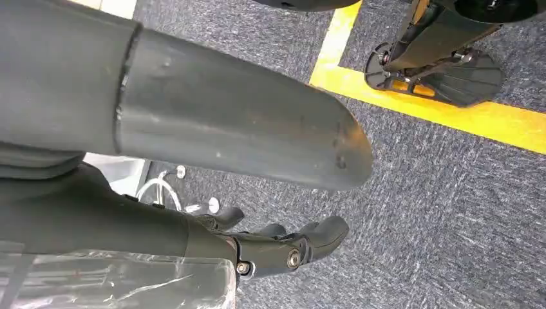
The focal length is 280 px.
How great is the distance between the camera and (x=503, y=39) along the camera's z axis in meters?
0.484

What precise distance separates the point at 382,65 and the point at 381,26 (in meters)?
0.121

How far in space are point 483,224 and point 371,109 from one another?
0.303 meters

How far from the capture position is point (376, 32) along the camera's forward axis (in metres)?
0.621

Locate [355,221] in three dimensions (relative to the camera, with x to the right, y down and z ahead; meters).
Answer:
(0.186, 0.147, 0.634)

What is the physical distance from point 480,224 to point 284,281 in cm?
47.4

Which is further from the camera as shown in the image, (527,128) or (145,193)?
(145,193)

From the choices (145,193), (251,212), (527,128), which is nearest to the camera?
(527,128)

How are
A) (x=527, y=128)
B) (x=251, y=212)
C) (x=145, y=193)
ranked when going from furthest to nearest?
(x=145, y=193) > (x=251, y=212) > (x=527, y=128)

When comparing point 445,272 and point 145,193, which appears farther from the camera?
point 145,193

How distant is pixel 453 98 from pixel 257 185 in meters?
0.515

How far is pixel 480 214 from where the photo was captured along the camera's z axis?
49.6 centimetres

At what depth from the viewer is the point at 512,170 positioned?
0.470 m

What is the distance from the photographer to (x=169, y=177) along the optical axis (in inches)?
41.56

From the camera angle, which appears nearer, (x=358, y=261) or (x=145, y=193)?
(x=358, y=261)

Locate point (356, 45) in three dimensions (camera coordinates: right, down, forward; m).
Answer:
(0.194, -0.260, 0.648)

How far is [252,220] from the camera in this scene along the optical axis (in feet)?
2.659

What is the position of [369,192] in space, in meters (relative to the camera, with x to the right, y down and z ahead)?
(0.213, 0.079, 0.618)

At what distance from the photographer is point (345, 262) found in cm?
64.6

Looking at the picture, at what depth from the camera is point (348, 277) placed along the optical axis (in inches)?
25.21

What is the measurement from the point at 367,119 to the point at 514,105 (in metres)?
0.254

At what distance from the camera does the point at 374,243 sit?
607 mm

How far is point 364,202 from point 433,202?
137mm
